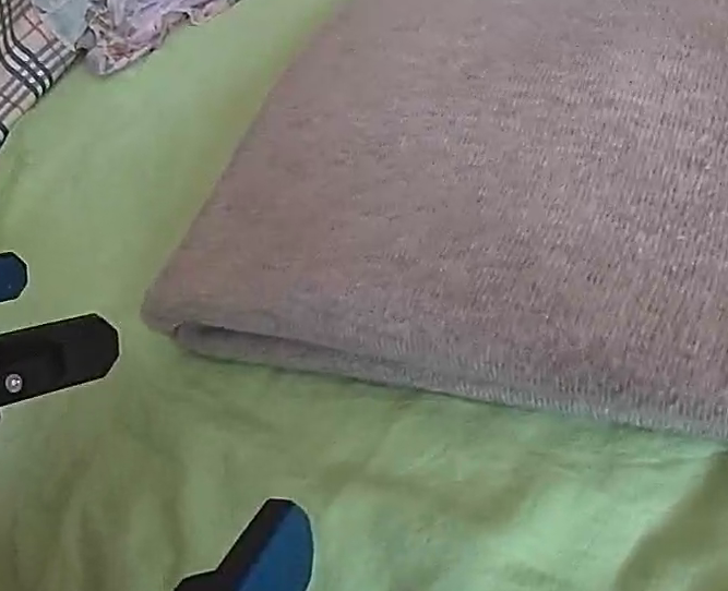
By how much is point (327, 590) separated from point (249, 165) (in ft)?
0.482

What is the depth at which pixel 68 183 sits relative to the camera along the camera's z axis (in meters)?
0.407

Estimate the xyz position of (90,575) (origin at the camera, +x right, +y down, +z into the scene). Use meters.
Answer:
(-0.094, 0.086, 0.198)

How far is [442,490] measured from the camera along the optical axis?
0.581 ft

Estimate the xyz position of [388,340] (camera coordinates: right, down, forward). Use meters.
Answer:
(0.006, 0.012, 0.184)

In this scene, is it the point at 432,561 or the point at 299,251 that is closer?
the point at 432,561

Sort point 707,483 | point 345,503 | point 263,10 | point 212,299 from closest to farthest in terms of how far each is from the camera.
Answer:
point 707,483
point 345,503
point 212,299
point 263,10

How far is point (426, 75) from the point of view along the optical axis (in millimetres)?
228

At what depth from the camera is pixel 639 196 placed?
0.174m

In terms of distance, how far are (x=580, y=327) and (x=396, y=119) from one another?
0.100 m

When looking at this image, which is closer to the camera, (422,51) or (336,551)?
(336,551)

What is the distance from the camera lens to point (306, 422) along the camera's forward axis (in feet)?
0.695

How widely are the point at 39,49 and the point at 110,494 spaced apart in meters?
0.561

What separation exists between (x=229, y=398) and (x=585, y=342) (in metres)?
0.127

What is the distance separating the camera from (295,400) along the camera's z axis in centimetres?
22.0

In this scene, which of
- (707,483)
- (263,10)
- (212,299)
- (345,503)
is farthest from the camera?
(263,10)

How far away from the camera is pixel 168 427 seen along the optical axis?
23.0cm

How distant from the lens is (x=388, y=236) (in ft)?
0.645

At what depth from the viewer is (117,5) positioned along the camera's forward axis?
60.6 cm

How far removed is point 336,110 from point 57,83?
509 millimetres

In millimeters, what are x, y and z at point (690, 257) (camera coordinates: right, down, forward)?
(81, -10, 158)

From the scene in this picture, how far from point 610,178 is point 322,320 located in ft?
0.296

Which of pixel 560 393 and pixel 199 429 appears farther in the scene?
pixel 199 429
